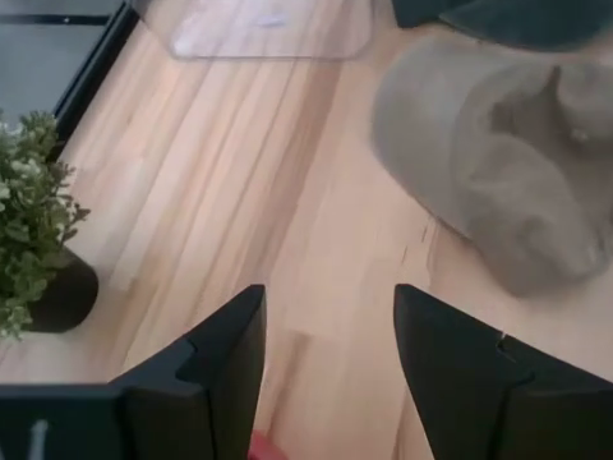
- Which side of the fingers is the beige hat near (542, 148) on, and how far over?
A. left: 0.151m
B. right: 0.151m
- B
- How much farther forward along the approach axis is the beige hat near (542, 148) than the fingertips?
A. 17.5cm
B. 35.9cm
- A
